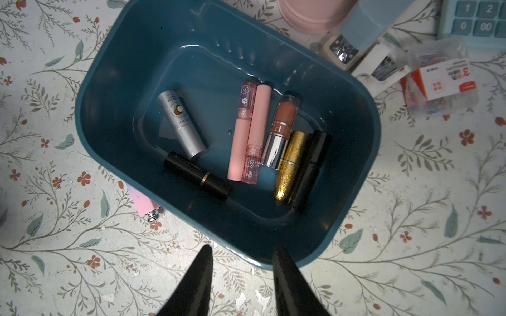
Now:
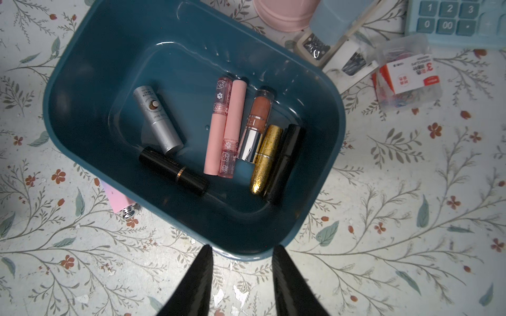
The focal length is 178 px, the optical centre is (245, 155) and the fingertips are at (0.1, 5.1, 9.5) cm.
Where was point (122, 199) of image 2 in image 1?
[147, 203]
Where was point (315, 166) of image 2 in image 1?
[346, 174]
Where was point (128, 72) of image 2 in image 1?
[151, 75]
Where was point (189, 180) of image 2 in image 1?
[213, 186]
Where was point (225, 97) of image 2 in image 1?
[250, 102]
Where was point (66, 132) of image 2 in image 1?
[94, 136]
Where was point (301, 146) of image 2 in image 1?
[327, 153]
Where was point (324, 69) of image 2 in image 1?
[353, 73]
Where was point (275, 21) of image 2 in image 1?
[301, 22]
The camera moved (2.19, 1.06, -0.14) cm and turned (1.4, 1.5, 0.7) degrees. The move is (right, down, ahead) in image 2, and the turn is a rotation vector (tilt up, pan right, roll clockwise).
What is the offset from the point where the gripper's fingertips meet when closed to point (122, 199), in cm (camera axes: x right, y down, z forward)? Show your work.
Same point in image 1: (147, 203)
Lens distortion: small
With the camera's turn undone = (147, 203) rotated by (-1.4, -1.5, -0.7) degrees = (141, 210)
Disparity in x = 141 - 122 = 19 px
Pixels from centre = 141 - 245 = -104 px
Depth = (focal length × move right - pixels from centre × move ahead) / disparity = (178 × 2.19 - (-104) × (-0.14)) / 19 = (389.82 - 14.56) / 19 = 375.26 / 19 = 19.8 cm
Right of the camera ≈ -13.8 cm
Down from the camera ≈ 4.6 cm
Offset = (right, down, depth) - fingertips = (-13.8, 4.6, 19.8) - (0.1, 5.1, 9.5) = (-13.9, -0.5, 10.3) cm
Between the fingers? no
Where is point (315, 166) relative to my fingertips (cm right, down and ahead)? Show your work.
Same point in image 1: (346, 174)
Lens distortion: small
With the camera's turn undone = (346, 174) rotated by (-1.4, -1.5, -0.7) degrees = (340, 177)
Disparity in x = 340 - 315 = 25 px
Pixels from centre = 340 - 245 = 95 px
Depth = (focal length × move right - pixels from centre × move ahead) / disparity = (178 × 2.19 - 95 × (-0.14)) / 25 = (389.82 - (-13.3)) / 25 = 403.12 / 25 = 16.1 cm
Right of the camera = (x - centre x) × depth / focal length = (315 - 245) × 16.1 / 178 = 6.3 cm
Down from the camera = (y - centre y) × depth / focal length = (166 - 155) × 16.1 / 178 = 1.0 cm
Offset = (right, down, depth) - fingertips = (6.3, 1.0, 16.1) - (0.1, 5.1, 9.5) = (6.2, -4.1, 6.6) cm
Between the fingers? no
